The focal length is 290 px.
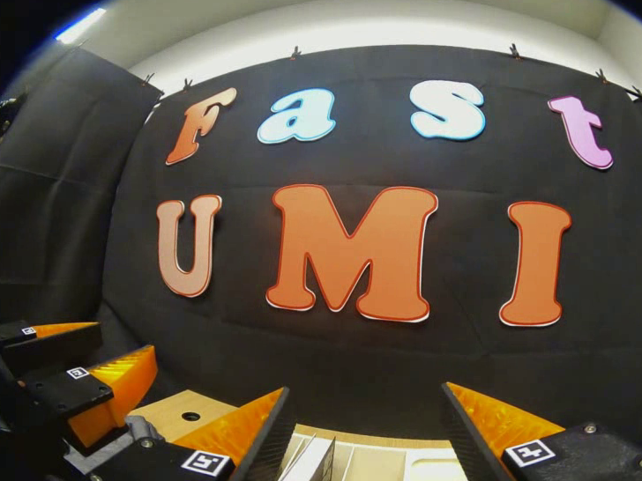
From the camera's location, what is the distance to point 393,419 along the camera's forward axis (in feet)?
1.713

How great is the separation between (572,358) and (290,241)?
71.5cm

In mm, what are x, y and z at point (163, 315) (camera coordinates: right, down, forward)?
(-501, 246, 758)

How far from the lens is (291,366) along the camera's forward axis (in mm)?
607

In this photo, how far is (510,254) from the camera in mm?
464

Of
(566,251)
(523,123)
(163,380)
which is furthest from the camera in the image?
(163,380)

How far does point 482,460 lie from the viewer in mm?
55

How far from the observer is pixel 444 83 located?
0.568m

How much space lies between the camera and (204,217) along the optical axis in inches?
28.13

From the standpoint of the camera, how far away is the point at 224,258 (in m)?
0.680

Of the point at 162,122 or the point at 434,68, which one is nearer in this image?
the point at 434,68

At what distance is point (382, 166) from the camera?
22.63 inches

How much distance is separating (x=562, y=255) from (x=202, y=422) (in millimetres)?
982

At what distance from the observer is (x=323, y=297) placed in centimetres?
58.2

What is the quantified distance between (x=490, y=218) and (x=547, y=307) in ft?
0.794

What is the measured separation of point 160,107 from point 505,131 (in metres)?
1.219

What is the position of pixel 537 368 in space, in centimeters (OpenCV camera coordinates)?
(46.1, 30.3, 41.5)

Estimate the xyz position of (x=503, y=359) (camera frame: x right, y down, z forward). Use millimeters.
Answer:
(375, 275, 448)

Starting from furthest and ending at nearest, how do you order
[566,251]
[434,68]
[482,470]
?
[434,68]
[566,251]
[482,470]

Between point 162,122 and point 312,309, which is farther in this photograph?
point 162,122

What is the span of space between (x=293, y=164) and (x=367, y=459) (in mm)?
677

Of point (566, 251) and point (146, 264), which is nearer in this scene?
point (566, 251)

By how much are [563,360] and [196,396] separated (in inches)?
40.43
